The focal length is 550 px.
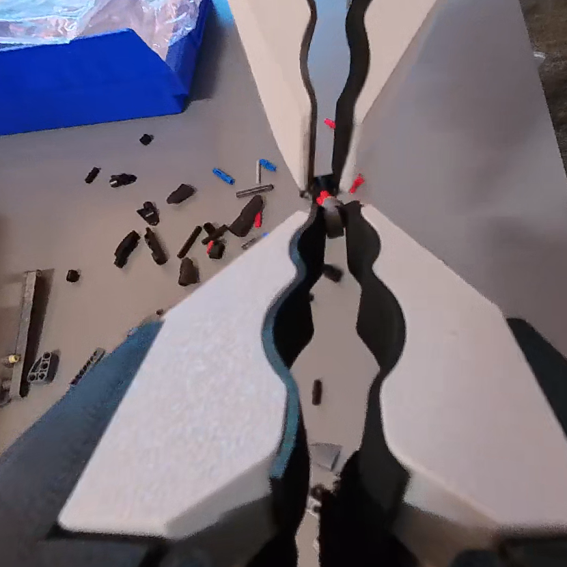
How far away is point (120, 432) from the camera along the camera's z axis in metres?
0.078

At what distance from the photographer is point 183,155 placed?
1.658 feet

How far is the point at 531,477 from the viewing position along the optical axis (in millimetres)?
66

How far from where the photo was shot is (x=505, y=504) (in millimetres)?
64

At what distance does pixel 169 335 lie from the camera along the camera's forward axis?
9.4 centimetres

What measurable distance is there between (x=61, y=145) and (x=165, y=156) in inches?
4.58

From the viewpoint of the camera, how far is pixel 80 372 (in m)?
0.421

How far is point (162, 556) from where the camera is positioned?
64 millimetres

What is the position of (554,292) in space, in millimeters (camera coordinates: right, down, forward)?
(184, 5, 356)

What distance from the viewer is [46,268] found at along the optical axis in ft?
1.585

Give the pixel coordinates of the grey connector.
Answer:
(331, 222)

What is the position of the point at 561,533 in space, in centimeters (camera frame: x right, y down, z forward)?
(3.2, 2.8, 6.1)
